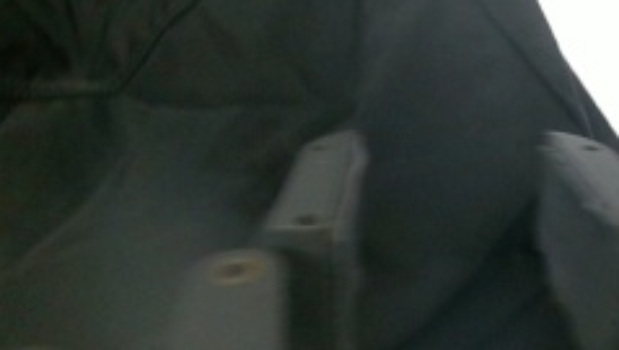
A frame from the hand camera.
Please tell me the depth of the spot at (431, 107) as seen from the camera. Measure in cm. 18.0
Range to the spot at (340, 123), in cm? 18.7
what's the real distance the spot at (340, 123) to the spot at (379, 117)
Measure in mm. 13
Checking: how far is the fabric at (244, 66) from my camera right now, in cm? 20.4
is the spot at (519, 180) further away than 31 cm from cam No
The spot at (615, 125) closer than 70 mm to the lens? No
